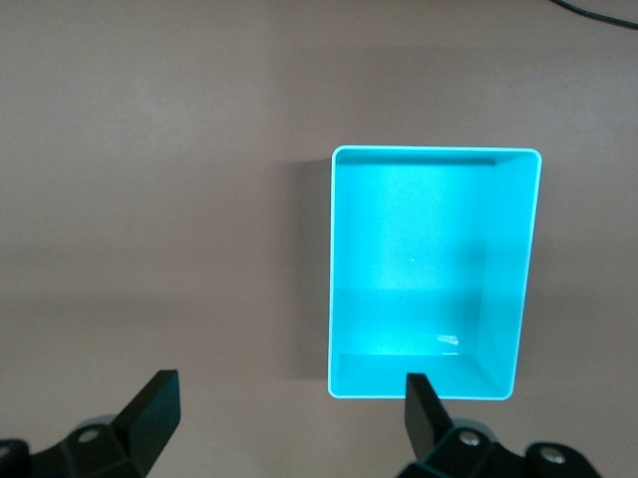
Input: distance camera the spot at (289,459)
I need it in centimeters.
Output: approx. 62.8 cm
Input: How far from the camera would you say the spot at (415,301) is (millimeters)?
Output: approx. 569 mm
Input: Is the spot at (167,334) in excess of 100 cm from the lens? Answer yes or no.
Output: no
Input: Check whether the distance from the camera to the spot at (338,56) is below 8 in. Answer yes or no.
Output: no
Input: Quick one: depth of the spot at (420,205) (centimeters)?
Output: approx. 54.1 cm
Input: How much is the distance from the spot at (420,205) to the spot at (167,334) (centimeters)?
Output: approx. 42.2 cm
